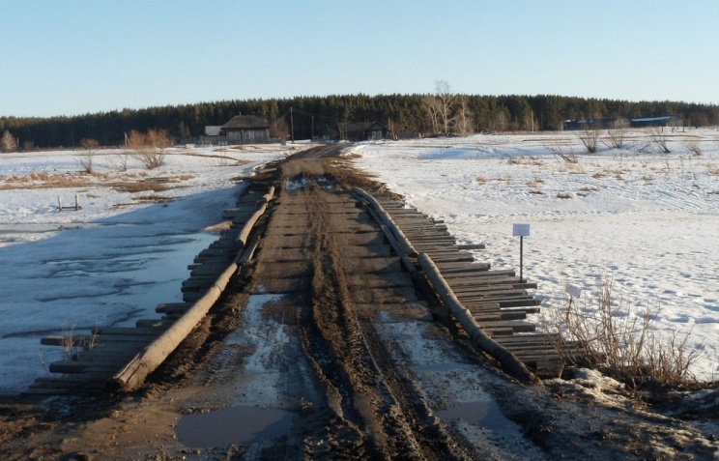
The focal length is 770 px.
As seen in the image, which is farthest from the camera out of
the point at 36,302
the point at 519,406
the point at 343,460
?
the point at 36,302

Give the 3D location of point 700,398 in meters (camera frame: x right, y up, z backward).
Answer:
(2.40, -1.18, -5.40)

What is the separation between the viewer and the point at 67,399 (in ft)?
18.8

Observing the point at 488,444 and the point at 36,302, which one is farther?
the point at 36,302

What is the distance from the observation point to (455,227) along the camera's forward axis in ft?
63.6

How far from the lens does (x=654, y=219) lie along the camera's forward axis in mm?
20531

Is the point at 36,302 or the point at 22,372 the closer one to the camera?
the point at 22,372

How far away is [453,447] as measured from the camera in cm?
468

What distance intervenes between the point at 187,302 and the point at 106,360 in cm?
230

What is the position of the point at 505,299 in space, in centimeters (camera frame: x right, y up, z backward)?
(169, -79, -887)

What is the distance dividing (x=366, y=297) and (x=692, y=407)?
435 cm

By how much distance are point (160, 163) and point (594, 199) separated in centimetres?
3105

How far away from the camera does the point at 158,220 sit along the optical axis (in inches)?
894

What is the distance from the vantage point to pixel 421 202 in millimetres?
23953

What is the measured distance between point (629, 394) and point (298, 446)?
2544 millimetres

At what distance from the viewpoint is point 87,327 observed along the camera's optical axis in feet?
32.3

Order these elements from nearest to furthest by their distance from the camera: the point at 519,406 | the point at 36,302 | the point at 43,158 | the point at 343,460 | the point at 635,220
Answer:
the point at 343,460 < the point at 519,406 < the point at 36,302 < the point at 635,220 < the point at 43,158

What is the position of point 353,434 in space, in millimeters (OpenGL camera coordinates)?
(-40, -1290, -4859)

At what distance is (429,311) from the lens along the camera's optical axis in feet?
27.2

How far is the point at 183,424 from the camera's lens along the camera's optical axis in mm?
5176

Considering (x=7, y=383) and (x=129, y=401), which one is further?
(x=7, y=383)

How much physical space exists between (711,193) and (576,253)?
13081mm

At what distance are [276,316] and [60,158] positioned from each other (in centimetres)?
6089
